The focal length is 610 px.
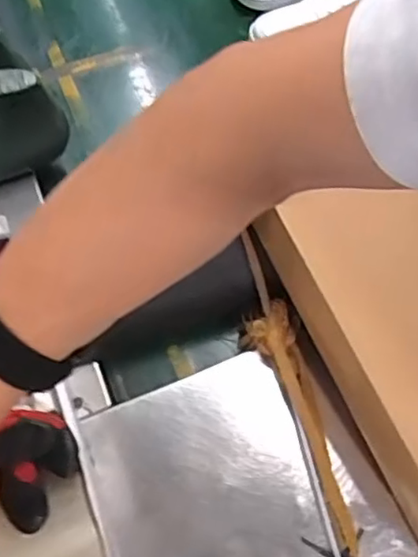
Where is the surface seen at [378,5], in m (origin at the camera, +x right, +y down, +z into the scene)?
(0.064, -0.102, 0.216)

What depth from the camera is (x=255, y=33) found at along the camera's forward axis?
77.9 cm

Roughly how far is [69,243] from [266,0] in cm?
68.5

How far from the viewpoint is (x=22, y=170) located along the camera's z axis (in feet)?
2.214

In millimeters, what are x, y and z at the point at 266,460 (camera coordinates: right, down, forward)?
(52, 158, 544)

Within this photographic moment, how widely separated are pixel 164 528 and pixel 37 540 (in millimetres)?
133

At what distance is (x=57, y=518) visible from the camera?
43.4cm

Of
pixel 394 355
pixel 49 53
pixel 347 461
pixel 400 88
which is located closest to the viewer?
pixel 400 88

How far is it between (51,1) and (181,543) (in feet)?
2.303

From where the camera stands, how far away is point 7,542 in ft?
1.399

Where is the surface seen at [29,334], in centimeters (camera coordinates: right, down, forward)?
(-8.0, 2.4, 28.4)

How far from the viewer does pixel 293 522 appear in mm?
524

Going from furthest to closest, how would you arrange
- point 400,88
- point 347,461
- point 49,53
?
point 49,53, point 347,461, point 400,88

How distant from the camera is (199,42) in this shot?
2.716 ft

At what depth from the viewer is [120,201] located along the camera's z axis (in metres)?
0.253

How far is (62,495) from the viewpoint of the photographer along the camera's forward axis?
17.24 inches

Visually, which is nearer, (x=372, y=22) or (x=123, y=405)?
(x=372, y=22)

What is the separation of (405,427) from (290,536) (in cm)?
14.4

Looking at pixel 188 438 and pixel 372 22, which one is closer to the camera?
pixel 372 22

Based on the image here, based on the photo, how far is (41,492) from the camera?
1.415 feet

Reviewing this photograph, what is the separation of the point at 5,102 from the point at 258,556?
474mm

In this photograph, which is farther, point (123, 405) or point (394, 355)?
point (123, 405)

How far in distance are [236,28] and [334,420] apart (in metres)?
0.547
